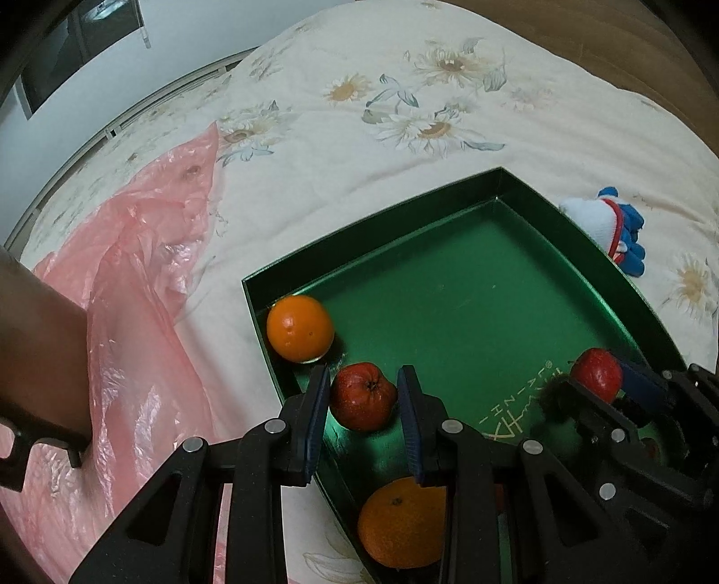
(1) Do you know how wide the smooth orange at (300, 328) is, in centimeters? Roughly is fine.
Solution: 4 centimeters wide.
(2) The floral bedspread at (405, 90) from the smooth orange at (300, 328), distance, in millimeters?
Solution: It's about 402 millimeters.
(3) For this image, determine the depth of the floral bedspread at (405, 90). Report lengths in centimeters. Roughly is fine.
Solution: The floral bedspread at (405, 90) sits about 33 centimeters away.
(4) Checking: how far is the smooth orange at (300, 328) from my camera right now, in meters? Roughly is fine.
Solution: Roughly 0.14 meters.
